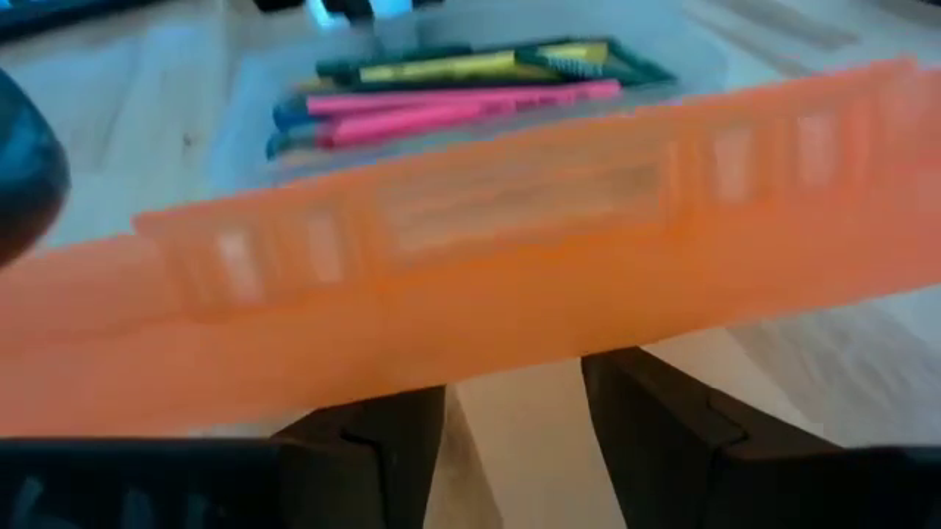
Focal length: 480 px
In the image seen by the wrist camera, must the arm shift upward or downward to aim at the pink pen near 358,105?
Answer: up
Operator question: is the pink pen near 358,105 to the gripper's left in this view? Yes or no?
Answer: yes
